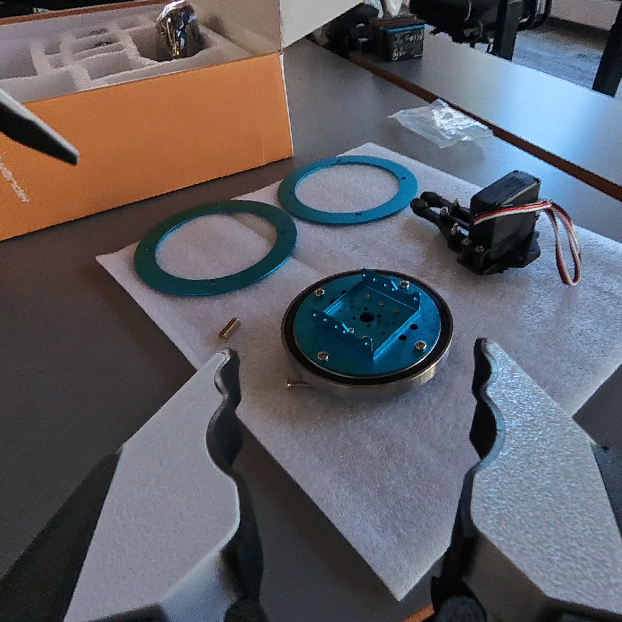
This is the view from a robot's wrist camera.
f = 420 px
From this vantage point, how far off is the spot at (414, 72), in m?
0.617m or so.

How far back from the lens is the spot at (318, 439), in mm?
The camera is 197mm from the spot at (318, 439).

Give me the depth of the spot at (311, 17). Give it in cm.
Roughly 40.1cm.

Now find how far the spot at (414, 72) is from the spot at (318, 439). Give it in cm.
roughly 58.2cm

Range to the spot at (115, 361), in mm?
262mm from the camera.

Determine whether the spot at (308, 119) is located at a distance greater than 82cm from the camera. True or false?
false

